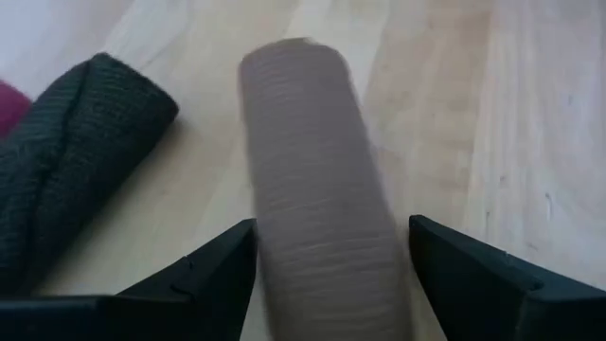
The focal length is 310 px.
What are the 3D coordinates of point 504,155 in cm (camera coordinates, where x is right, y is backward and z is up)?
(7.4, -11.3, 0.7)

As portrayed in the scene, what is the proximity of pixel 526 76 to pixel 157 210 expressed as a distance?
15.7 cm

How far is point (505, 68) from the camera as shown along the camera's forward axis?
0.412ft

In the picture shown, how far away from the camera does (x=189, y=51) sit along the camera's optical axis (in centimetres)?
14.5

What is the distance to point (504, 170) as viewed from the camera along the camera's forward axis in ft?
0.363

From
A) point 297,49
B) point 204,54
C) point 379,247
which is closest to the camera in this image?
point 379,247

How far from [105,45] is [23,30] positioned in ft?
0.167

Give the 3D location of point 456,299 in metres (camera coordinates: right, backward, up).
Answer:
(0.039, -0.079, -0.033)

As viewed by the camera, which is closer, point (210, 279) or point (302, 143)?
point (210, 279)

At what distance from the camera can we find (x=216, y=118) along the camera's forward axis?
130mm

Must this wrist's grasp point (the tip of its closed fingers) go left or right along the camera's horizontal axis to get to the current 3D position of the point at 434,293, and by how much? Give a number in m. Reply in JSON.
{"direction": "right", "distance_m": 0.028}

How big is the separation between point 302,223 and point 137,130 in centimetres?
7.1

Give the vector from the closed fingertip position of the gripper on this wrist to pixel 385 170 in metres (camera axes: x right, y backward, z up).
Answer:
(0.020, -0.005, 0.020)

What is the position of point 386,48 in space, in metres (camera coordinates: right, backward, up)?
(0.036, -0.135, 0.055)

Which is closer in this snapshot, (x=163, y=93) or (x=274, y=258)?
(x=274, y=258)

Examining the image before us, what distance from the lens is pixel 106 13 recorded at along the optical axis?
0.159 metres

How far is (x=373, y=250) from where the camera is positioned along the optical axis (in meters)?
0.088

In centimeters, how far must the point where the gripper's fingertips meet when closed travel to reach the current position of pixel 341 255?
2.4

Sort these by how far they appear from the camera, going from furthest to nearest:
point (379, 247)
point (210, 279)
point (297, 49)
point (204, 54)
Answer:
point (204, 54), point (297, 49), point (379, 247), point (210, 279)

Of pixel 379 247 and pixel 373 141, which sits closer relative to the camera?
pixel 379 247

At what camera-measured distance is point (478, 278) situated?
7.0 centimetres

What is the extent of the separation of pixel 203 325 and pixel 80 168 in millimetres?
73

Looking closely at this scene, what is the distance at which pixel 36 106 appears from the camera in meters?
0.102

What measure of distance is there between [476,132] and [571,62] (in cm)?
5.2

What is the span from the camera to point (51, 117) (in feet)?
0.325

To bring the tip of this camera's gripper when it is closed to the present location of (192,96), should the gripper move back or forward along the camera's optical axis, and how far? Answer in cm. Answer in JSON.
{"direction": "forward", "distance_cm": 2.6}

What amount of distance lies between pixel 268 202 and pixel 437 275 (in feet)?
0.177
